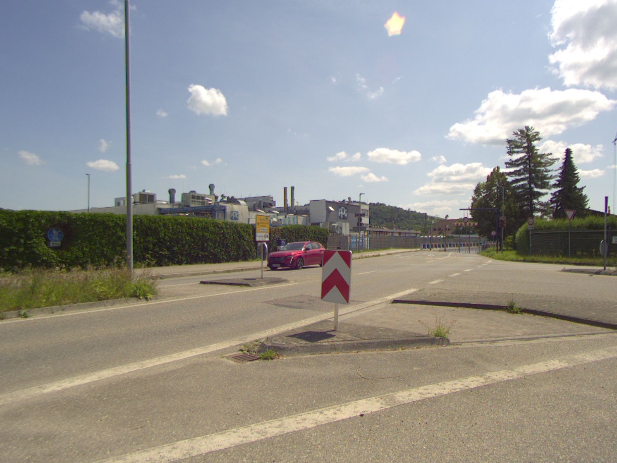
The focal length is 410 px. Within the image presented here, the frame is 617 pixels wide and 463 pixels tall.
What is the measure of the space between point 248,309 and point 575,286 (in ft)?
31.8

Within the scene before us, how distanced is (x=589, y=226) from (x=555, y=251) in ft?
9.39

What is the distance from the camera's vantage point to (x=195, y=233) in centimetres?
2246

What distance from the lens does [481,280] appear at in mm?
13501

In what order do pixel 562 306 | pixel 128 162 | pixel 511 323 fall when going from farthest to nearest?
pixel 128 162, pixel 562 306, pixel 511 323

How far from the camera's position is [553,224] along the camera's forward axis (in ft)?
97.0

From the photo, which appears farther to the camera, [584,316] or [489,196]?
[489,196]

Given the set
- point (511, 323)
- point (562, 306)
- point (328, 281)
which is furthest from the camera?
point (562, 306)

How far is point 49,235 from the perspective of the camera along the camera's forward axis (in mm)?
16577

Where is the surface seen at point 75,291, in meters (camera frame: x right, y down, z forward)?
(-4.92, 1.22, 8.49)

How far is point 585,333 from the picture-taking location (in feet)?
20.8

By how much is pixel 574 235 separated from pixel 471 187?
1537 inches

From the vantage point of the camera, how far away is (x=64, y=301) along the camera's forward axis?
8013mm

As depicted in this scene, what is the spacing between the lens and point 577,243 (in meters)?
27.7

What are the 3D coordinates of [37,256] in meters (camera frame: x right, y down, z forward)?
(-10.77, 0.95, 15.98)

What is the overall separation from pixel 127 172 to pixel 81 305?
348 centimetres

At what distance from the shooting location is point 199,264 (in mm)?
20636

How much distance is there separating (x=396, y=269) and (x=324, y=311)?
10.2 metres

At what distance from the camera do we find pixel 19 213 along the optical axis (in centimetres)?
1542

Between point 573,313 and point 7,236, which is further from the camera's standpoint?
point 7,236

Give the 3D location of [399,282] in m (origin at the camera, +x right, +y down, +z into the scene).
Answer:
(2.86, 1.55, 12.81)

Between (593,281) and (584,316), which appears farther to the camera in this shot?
(593,281)

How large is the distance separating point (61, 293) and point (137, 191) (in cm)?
6397
